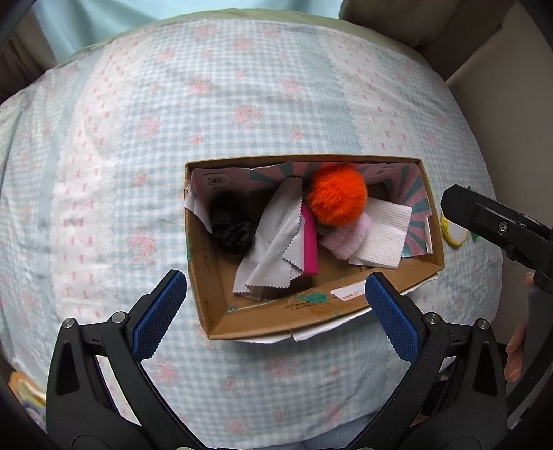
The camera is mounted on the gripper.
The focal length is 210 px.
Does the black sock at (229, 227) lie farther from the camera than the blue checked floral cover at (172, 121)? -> No
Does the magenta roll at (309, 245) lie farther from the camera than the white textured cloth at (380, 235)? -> No
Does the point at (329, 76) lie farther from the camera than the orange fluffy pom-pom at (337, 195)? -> Yes
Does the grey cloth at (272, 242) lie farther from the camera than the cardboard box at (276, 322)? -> Yes
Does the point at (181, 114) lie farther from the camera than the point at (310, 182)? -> Yes
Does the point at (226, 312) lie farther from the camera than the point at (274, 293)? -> No
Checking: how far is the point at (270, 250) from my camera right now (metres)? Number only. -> 0.243
